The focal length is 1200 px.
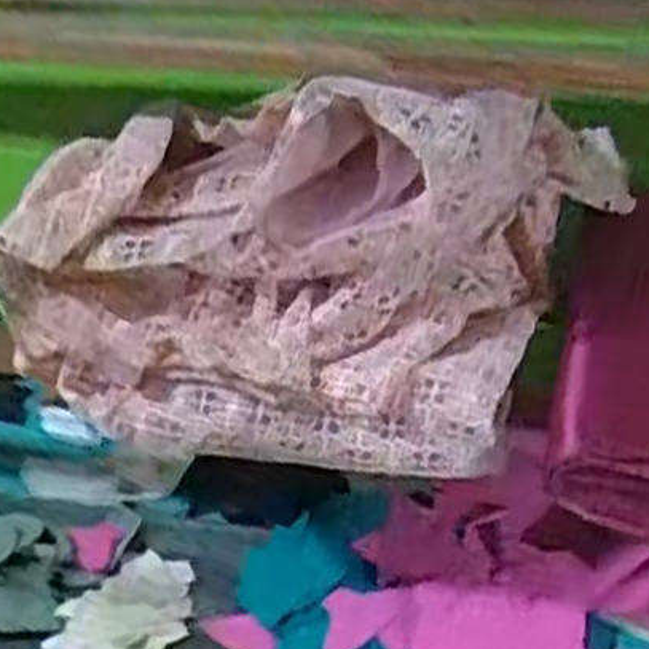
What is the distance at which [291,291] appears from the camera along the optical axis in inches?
28.98

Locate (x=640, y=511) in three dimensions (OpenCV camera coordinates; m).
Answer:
(0.179, 0.106, 0.675)

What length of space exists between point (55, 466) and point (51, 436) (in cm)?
5.1

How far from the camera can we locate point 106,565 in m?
0.977

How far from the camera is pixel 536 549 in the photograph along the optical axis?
0.960 metres

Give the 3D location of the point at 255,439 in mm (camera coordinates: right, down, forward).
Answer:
(-42, 70, 725)

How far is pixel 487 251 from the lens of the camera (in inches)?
32.10

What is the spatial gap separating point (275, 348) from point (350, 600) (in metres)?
0.327

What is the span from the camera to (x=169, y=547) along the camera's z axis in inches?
40.04

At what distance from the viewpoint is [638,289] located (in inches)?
35.08

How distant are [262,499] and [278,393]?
36.4cm

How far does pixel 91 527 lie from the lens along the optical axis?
1.018 meters

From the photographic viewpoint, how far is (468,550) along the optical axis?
3.220 ft

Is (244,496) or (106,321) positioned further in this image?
(244,496)

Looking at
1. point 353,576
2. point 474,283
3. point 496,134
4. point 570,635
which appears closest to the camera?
point 496,134

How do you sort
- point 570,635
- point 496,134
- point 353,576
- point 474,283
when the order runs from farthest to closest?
1. point 353,576
2. point 570,635
3. point 474,283
4. point 496,134

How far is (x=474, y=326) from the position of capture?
2.556ft

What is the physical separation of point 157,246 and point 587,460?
0.272m

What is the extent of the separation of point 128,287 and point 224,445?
4.59 inches

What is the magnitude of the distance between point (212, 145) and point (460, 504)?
15.49 inches

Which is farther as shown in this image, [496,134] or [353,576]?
[353,576]

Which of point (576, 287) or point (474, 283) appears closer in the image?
point (474, 283)

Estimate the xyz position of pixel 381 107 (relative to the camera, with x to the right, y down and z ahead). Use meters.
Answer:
(0.031, -0.115, 0.643)
